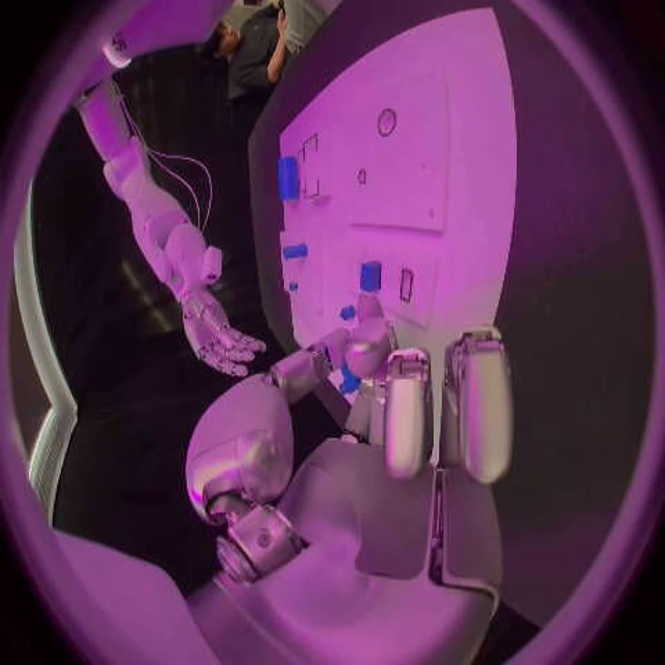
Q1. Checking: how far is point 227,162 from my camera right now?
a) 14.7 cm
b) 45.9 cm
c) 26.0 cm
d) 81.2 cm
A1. d)

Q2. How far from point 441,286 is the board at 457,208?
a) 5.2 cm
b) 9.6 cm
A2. a)

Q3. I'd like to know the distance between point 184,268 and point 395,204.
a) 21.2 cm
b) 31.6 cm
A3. b)

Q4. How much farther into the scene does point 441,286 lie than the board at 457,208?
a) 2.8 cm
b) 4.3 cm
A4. a)

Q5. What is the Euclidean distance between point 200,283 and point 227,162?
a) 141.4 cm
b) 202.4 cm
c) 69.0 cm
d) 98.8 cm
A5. d)

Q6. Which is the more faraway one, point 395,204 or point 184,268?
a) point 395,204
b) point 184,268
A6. b)

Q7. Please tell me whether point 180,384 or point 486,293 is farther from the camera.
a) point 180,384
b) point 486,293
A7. a)

